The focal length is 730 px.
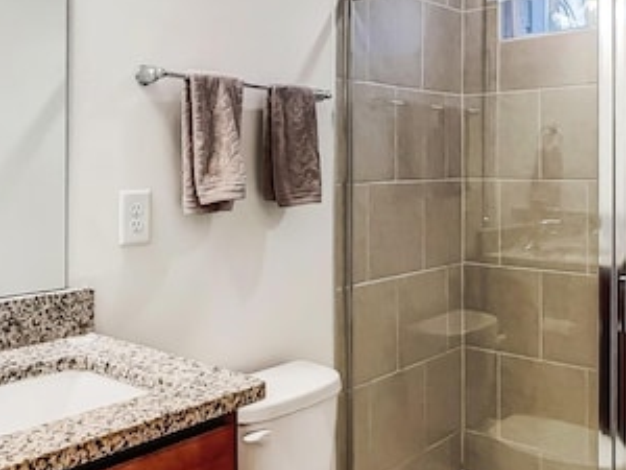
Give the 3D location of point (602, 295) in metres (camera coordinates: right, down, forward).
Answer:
(0.78, 0.16, 2.00)

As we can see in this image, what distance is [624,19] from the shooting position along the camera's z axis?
184cm

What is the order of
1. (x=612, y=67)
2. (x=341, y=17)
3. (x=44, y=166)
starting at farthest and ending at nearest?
1. (x=341, y=17)
2. (x=612, y=67)
3. (x=44, y=166)

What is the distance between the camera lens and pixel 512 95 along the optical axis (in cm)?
246

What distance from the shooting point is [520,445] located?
2.63m

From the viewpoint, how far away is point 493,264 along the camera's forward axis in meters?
2.59

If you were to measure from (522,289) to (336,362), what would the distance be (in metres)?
0.70

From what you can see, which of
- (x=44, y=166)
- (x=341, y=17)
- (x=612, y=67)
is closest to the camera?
(x=44, y=166)

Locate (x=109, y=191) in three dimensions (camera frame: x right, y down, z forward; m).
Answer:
(-0.47, -0.10, 1.67)

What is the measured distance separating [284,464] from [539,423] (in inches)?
45.8

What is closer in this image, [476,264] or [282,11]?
[282,11]

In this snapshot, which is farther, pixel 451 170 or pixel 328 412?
pixel 451 170

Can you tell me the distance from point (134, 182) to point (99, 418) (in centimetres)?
73

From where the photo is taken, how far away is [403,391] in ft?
8.44

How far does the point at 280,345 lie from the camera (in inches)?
84.4

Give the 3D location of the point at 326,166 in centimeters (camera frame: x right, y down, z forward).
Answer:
(4, -22, 226)

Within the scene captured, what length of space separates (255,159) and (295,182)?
13 centimetres

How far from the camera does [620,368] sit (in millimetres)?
2018

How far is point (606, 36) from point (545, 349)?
3.68 ft

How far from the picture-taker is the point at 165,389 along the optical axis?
1.28 metres

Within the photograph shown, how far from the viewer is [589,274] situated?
2271 millimetres

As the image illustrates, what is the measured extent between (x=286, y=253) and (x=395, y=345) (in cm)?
60

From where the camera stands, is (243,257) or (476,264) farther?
(476,264)
